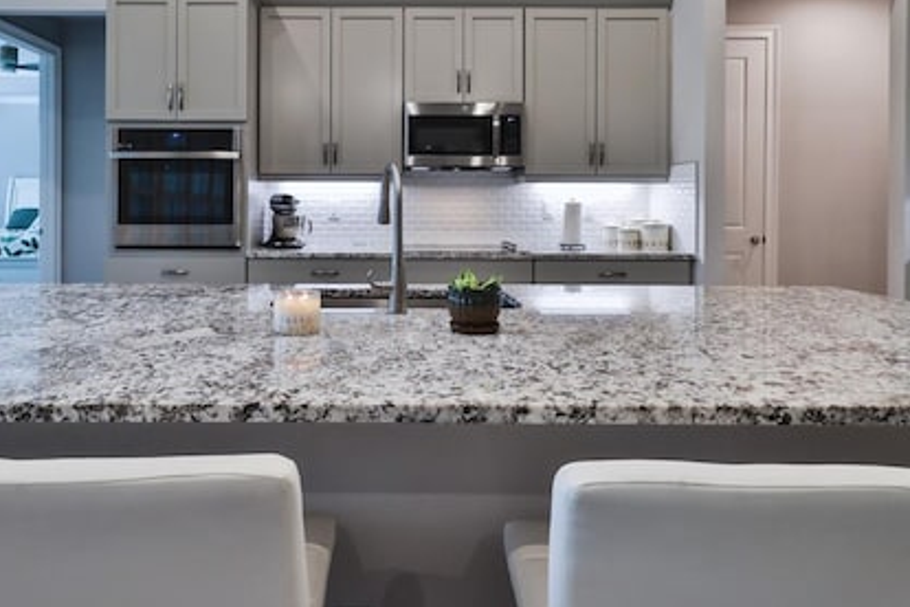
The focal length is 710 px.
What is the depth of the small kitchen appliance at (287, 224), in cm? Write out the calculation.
Edge pixels: (287, 193), (287, 248)
True span ≈ 32.3 cm
Span in the image = 248 - 193 = 55 px
Distance = focal length × true span / span in the image = 710 × 32.3 / 55 = 417.0 cm
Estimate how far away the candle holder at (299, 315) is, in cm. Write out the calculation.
Edge pixels: (272, 312), (321, 312)
True span ≈ 10.2 cm
Span in the image = 321 - 272 = 49 px
Distance = focal length × true span / span in the image = 710 × 10.2 / 49 = 147.8 cm
